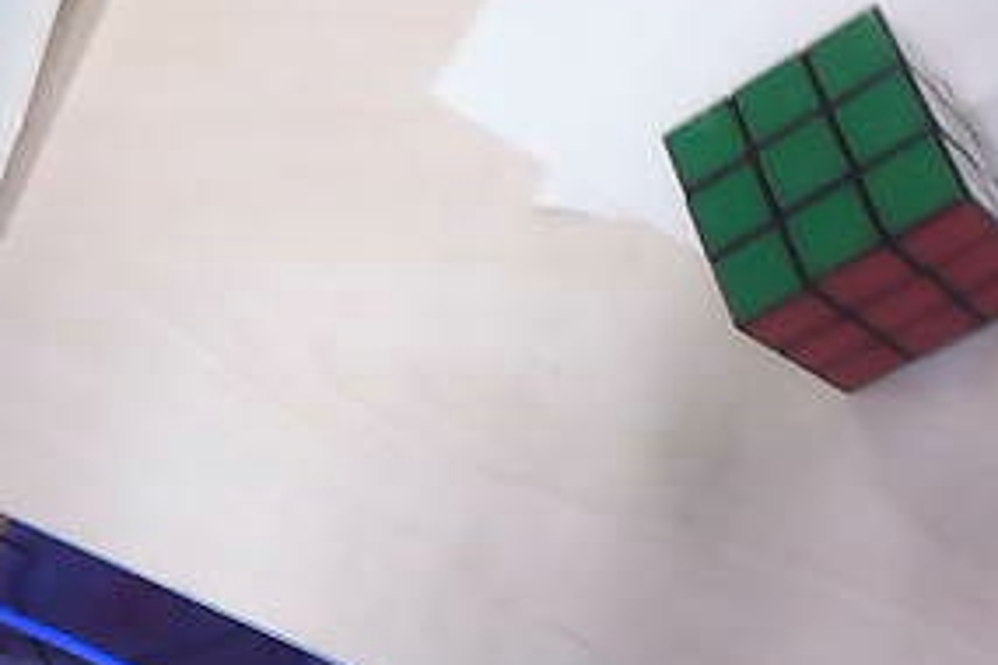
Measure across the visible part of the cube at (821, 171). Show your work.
True size ≈ 7.7 cm
Edges: (762, 73), (931, 351)
Size in the image = √((931 - 762)² + (351 - 73)²) = 325 px
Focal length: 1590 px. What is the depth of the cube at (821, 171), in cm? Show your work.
Distance = focal length · true size / size in the image = 1590 · 7.7 / 325 = 37.7 cm
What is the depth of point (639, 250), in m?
0.452
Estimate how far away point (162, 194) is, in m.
0.603
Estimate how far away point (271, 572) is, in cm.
50.2
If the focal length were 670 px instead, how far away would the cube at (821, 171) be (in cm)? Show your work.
Distance = focal length · true size / size in the image = 670 · 7.7 / 325 = 15.9 cm
